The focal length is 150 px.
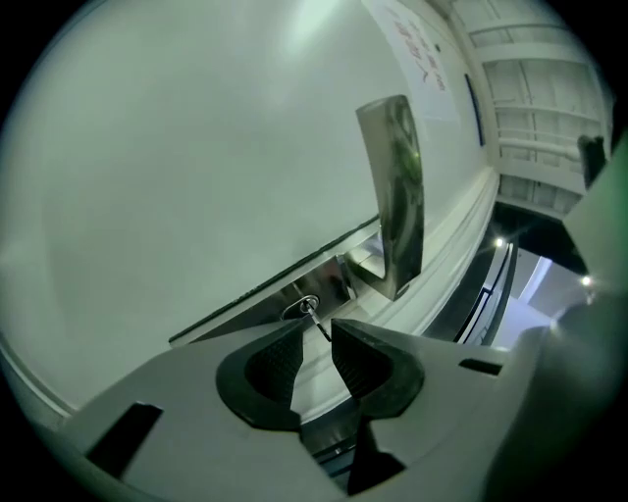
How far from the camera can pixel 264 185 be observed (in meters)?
0.092

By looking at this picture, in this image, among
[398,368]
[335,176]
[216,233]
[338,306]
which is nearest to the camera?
[398,368]

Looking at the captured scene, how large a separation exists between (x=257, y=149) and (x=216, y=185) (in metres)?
0.035

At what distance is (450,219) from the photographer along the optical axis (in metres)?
0.222

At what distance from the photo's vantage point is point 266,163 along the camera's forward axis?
88 mm

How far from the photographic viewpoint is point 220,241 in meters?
0.090

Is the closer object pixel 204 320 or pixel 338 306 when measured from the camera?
pixel 204 320

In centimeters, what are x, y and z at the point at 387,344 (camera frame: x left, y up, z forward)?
(-3.4, -4.6, 6.1)

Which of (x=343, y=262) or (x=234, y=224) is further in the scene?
(x=343, y=262)

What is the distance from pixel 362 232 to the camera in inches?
5.24

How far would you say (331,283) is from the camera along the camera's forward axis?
0.129 meters

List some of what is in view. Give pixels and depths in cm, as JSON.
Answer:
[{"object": "brushed-steel lock plate", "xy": [333, 283], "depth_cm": 13.0}, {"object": "slim dark key", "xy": [316, 321], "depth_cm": 13.5}]

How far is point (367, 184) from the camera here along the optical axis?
12.6 centimetres

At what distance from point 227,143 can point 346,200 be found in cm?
9.9

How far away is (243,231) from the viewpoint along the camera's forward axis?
0.313ft

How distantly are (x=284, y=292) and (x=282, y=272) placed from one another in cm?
1.7

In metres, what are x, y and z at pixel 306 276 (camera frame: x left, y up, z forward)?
(0.008, -0.021, 0.116)
